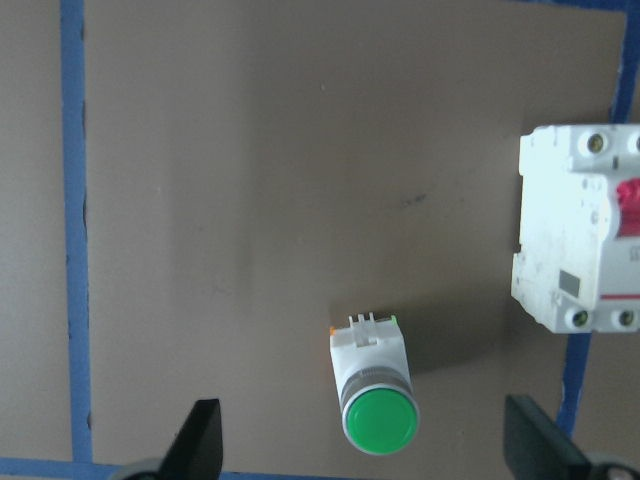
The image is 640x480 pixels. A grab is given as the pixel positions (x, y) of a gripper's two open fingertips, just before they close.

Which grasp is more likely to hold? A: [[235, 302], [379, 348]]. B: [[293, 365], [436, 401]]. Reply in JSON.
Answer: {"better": "B", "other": "finger_hits_object"}

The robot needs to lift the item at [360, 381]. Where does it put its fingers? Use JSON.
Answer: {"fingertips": [[308, 377], [429, 371]]}

